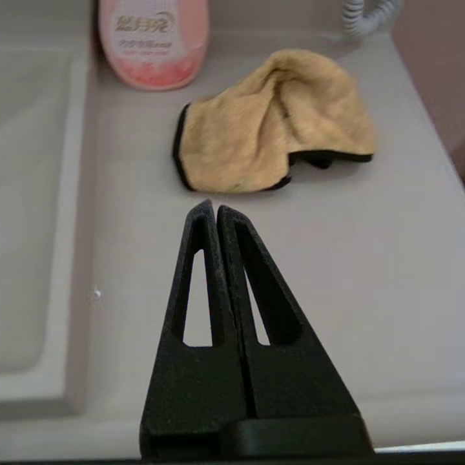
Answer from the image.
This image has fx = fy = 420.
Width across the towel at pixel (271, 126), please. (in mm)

Looks like 105 mm.

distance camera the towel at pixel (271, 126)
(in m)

Around 0.369 m.

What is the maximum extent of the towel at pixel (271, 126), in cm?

It measures roughly 17.4 cm.

